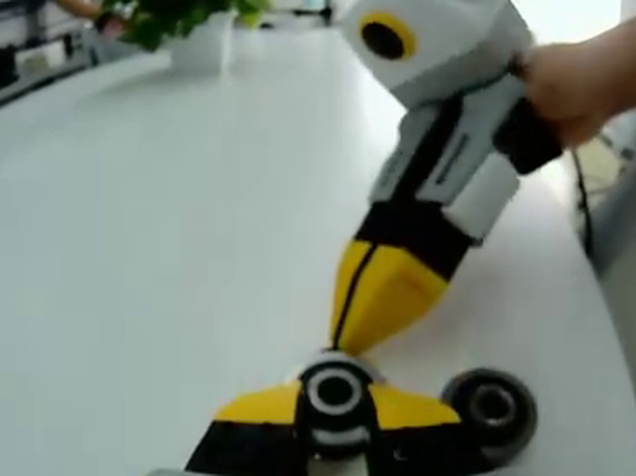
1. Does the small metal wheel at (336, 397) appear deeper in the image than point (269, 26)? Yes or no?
No.
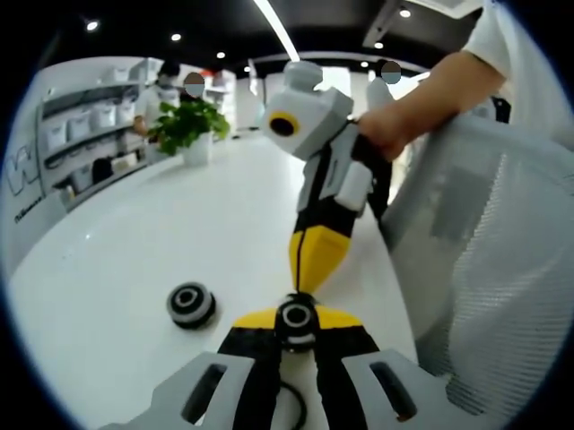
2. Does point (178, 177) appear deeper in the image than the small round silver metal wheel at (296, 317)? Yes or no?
Yes.
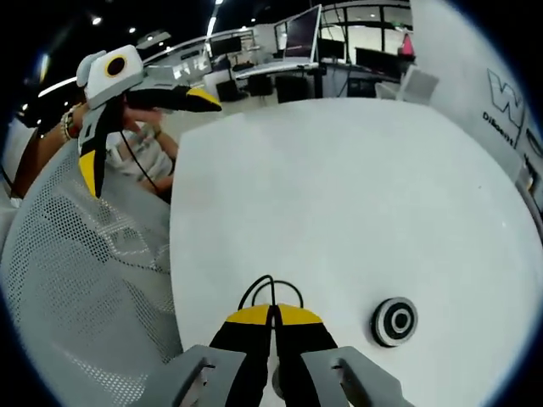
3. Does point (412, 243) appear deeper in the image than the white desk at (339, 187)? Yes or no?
No.
